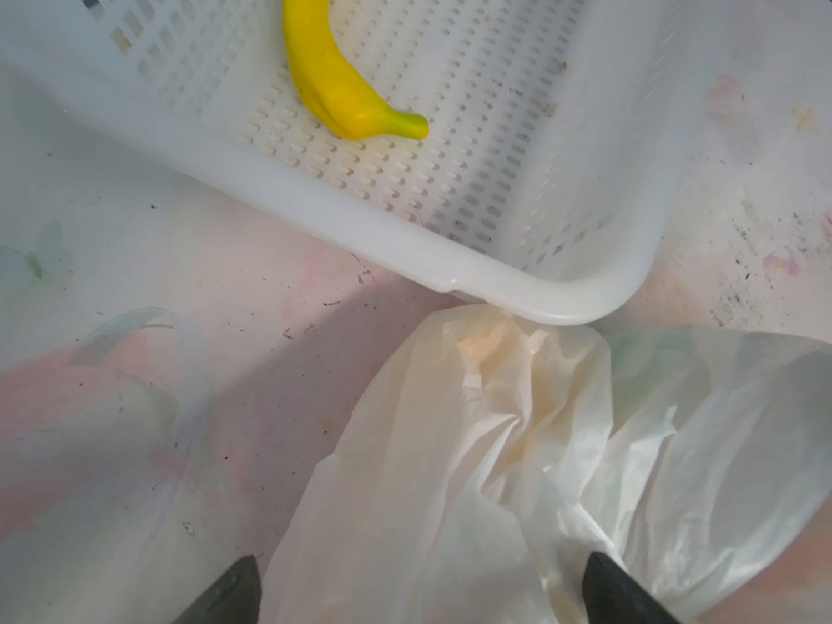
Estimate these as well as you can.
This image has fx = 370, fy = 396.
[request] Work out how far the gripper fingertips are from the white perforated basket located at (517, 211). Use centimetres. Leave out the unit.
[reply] 20.4
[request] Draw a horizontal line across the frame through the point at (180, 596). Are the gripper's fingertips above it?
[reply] yes
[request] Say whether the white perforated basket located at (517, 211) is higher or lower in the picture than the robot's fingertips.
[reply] higher
